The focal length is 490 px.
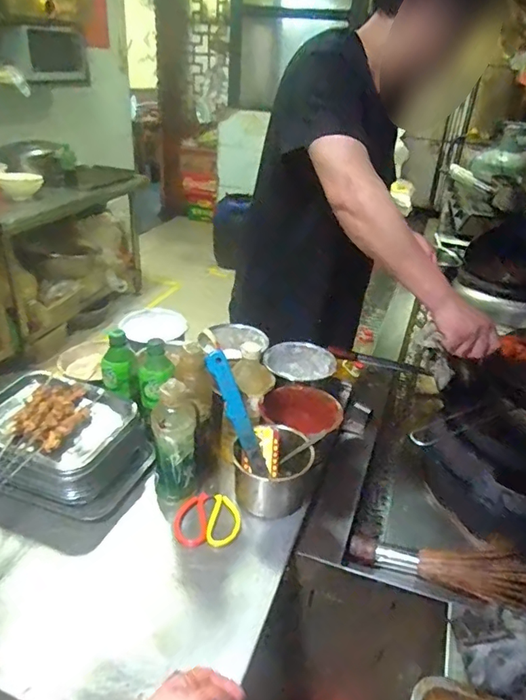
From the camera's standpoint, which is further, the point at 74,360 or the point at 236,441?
the point at 74,360

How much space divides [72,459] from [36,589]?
0.601 ft

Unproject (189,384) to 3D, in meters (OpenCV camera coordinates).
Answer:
(-0.118, 0.055, 0.784)

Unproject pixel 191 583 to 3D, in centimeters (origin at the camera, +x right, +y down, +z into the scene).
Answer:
(-10.3, 33.6, 70.5)

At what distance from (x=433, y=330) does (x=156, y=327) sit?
0.574 m

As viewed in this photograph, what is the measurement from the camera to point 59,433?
30.83 inches

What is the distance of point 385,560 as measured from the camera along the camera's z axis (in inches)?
30.21

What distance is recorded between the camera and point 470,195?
2156 mm

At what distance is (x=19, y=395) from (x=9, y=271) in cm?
137.6

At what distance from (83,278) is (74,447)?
198.2 centimetres

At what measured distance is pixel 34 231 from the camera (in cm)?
221.2

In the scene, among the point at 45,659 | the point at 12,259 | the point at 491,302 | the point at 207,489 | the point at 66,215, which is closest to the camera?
the point at 45,659

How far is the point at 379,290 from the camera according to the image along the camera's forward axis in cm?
228.9

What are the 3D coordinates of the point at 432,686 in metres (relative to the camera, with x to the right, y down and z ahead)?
(0.188, 0.374, 0.545)

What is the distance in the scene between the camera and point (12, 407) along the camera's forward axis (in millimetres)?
852

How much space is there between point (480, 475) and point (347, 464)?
0.228m

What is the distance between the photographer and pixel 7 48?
87.06 inches

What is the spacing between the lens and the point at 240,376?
2.729 ft

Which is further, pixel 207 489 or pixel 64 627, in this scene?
pixel 207 489

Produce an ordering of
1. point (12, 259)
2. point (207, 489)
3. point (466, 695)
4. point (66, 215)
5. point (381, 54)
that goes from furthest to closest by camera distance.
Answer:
point (66, 215)
point (12, 259)
point (381, 54)
point (207, 489)
point (466, 695)

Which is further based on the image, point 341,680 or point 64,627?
point 341,680

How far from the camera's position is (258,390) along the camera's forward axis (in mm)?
840

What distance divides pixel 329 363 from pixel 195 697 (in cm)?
69.5
